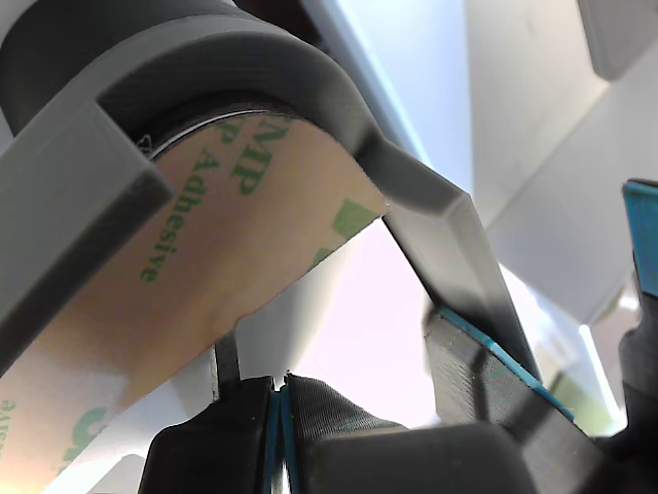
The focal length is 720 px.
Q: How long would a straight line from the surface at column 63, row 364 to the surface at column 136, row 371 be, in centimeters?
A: Looks like 1.5 cm.
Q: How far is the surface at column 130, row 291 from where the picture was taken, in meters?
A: It's about 0.102 m away.
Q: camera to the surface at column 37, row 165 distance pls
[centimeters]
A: 8.6 cm from the camera.
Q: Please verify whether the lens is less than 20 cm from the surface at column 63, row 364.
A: Yes.
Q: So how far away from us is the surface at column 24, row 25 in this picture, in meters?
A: Estimated at 0.121 m.
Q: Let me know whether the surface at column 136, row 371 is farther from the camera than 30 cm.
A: No.
